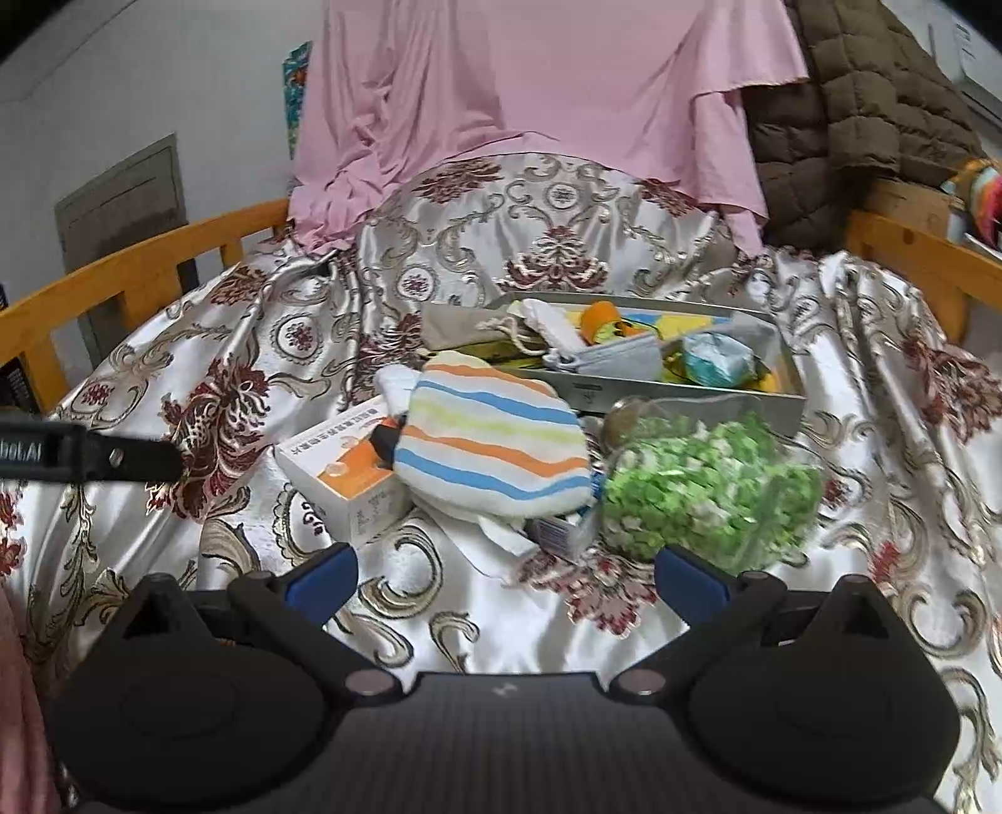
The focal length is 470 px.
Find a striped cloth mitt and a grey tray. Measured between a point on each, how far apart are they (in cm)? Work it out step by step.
Striped cloth mitt: at (491, 441), depth ~ 28.5 cm
Grey tray: at (785, 411), depth ~ 31.2 cm
Offset across the image ~ 22.5 cm
Depth offset = 31.2 - 28.5 = 2.7 cm
Straight-line distance = sqrt(offset across the image**2 + depth offset**2) = sqrt(22.5**2 + 2.7**2) = 22.7 cm
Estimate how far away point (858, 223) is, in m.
0.544
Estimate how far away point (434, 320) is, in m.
0.461
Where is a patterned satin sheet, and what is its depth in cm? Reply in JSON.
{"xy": [250, 350], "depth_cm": 39.5}
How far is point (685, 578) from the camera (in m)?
0.110
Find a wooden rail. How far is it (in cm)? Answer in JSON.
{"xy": [137, 263], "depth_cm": 45.8}
